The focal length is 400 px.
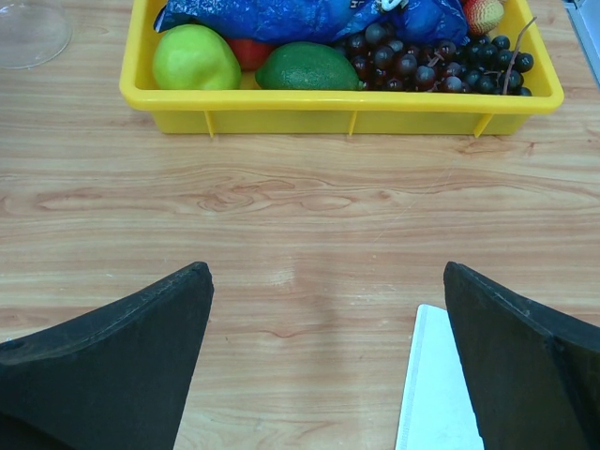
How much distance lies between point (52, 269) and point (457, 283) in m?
0.30

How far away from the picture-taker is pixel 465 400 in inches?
11.33

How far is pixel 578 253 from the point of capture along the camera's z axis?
0.34 meters

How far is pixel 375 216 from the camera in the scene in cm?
34.8

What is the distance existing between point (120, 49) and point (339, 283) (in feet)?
1.04

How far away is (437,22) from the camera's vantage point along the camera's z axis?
362 millimetres

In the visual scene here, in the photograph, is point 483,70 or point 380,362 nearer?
point 380,362

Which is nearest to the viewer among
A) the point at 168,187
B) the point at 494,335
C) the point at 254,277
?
the point at 494,335

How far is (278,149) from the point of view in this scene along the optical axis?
1.217 feet

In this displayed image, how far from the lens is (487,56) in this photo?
0.37 metres

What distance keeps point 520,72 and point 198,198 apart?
31.8 cm

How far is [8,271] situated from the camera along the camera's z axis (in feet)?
1.03

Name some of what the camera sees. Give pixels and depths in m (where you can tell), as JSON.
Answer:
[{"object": "green apple", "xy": [193, 59], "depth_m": 0.320}, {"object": "darker green fruit", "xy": [307, 66], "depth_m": 0.335}, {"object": "yellow tray", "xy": [340, 98], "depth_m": 0.319}, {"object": "clear glass", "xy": [16, 33]}]

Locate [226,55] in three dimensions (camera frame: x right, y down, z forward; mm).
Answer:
(-59, -137, 329)

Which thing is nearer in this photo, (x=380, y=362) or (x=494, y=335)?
(x=494, y=335)

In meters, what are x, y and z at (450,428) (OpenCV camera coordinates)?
(0.108, 0.146, 0.280)

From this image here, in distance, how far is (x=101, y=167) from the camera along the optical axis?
0.35 meters

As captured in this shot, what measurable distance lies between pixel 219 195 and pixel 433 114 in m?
0.20
